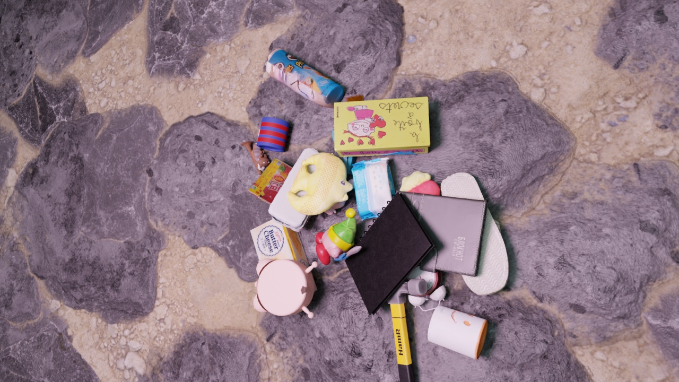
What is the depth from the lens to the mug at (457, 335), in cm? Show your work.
Edge pixels: (429, 323), (484, 340)
True size across the view: about 12.2 cm
Size in pixels = sqrt((484 - 429)^2 + (340 - 323)^2) = 58 px
Focal length: about 490 px
Depth = focal length * true size / size in pixels = 490 * 12.2 / 58 = 103.1 cm
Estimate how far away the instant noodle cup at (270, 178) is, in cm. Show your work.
Edge pixels: (282, 161), (258, 198)
True size across the view: about 11.3 cm
Size in pixels = sqrt((282 - 258)^2 + (198 - 161)^2) = 44 px
Depth = focal length * true size / size in pixels = 490 * 11.3 / 44 = 125.8 cm
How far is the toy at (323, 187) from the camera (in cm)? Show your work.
Edge pixels: (290, 188), (352, 188)
True size across the view: about 14.9 cm
Size in pixels = 352 - 290 = 62 px
Depth = focal length * true size / size in pixels = 490 * 14.9 / 62 = 117.8 cm
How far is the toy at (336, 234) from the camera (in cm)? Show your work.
Edge pixels: (315, 240), (356, 227)
True size across the view: about 10.3 cm
Size in pixels = sqrt((356 - 315)^2 + (240 - 227)^2) = 43 px
Depth = focal length * true size / size in pixels = 490 * 10.3 / 43 = 117.4 cm
